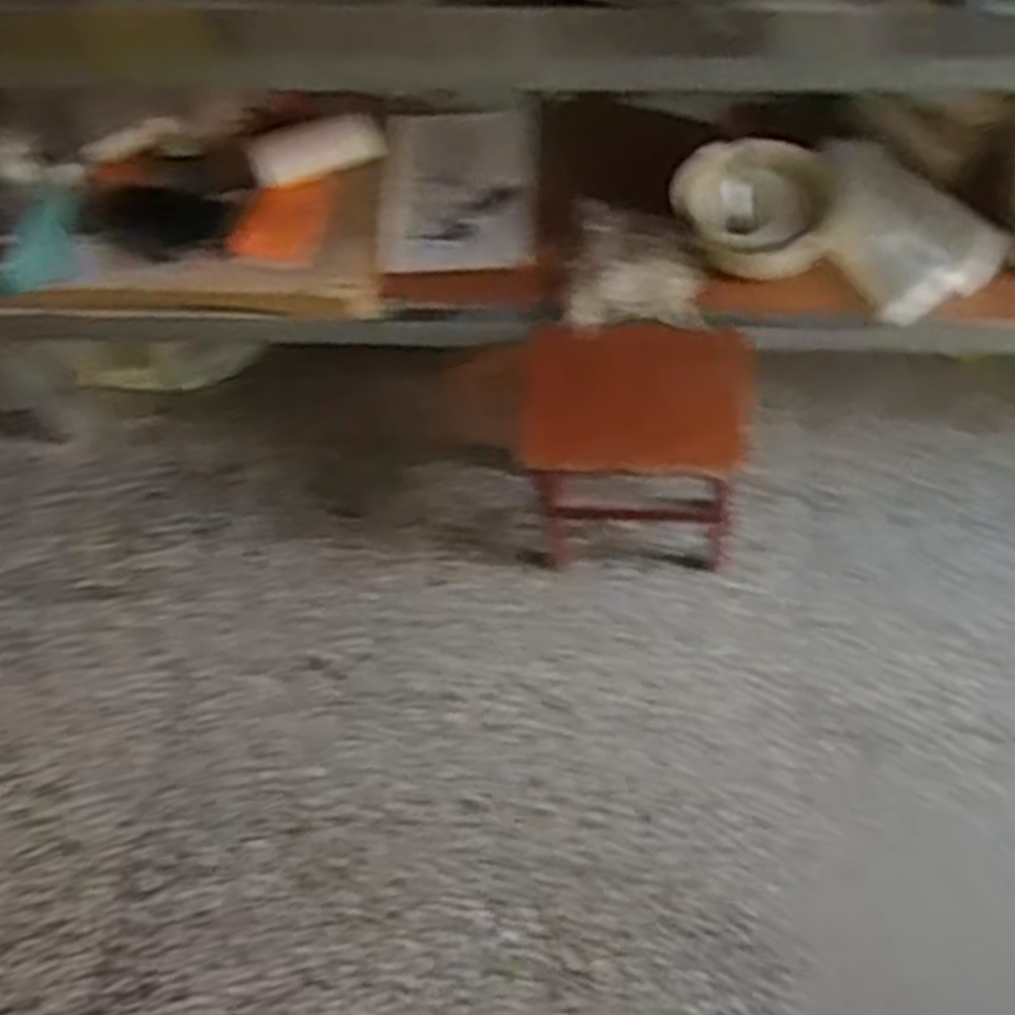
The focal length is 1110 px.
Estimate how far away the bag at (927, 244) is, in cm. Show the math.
Endpoints: (820, 151), (995, 277)
Actual size ~ 29.5 cm
Size in the image = sqrt((995 - 820)**2 + (277 - 151)**2) = 216 px
Depth = focal length * actual size / size in the image = 1110 * 29.5 / 216 = 151.6 cm
